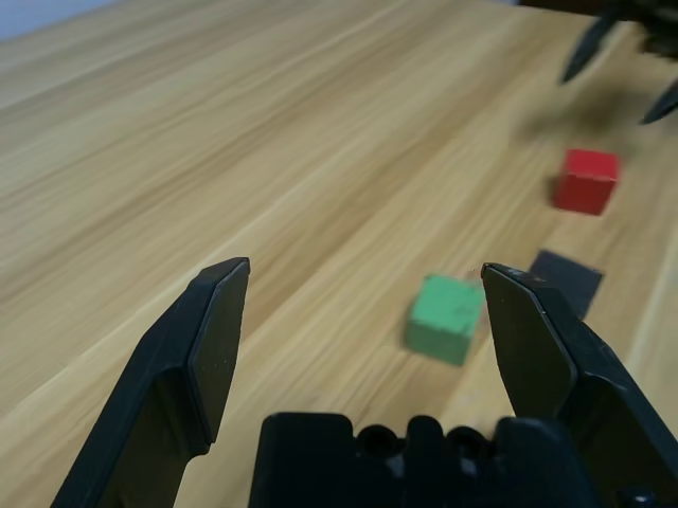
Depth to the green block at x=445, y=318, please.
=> 25.1 centimeters
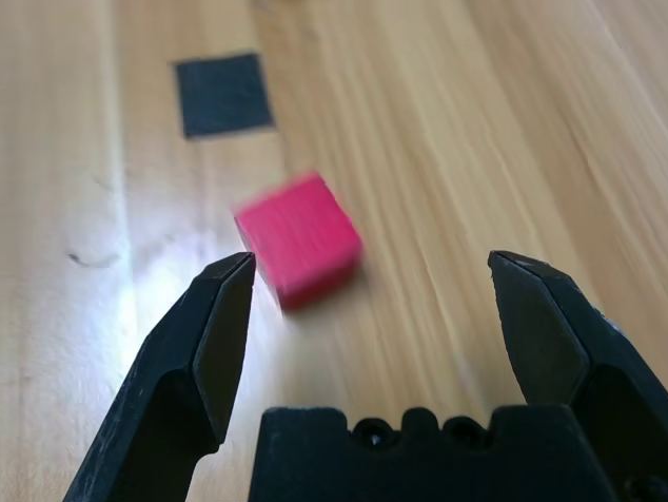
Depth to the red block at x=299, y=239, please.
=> 15.9 centimeters
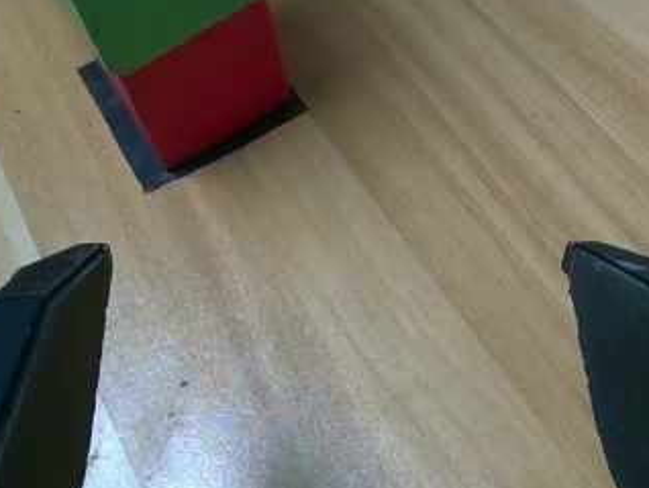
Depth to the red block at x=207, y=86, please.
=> 19.3 centimeters
